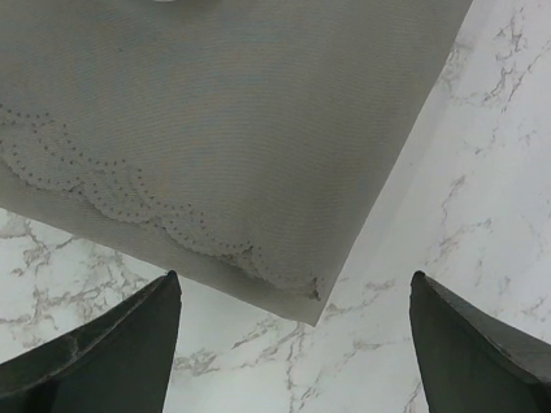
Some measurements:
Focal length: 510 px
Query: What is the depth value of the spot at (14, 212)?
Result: roughly 20.9 cm
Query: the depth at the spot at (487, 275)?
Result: roughly 28.9 cm
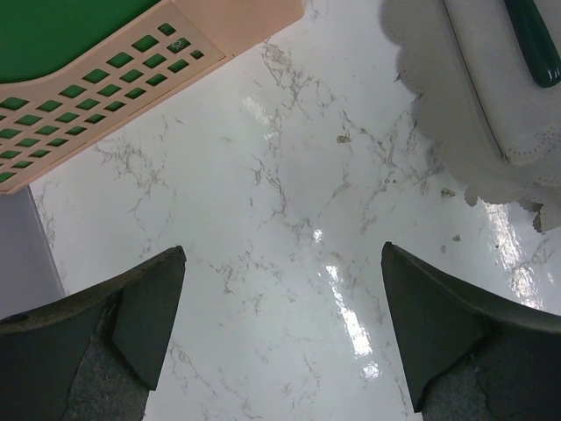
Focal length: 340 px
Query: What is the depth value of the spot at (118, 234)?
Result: roughly 30.7 cm
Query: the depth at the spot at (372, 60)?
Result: roughly 25.3 cm
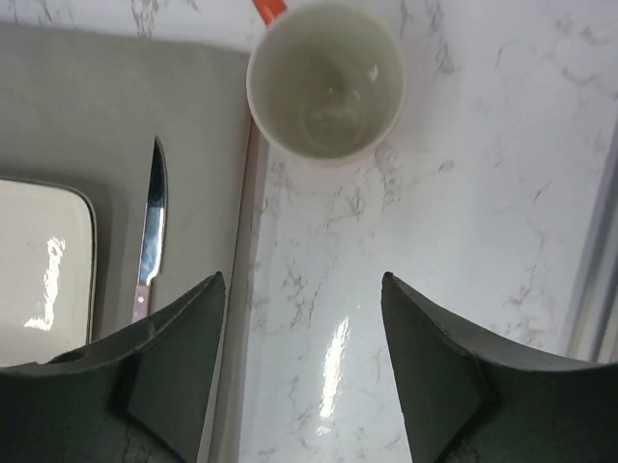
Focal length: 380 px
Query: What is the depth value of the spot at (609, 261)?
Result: roughly 28.9 cm
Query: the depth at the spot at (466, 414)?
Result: roughly 7.1 cm
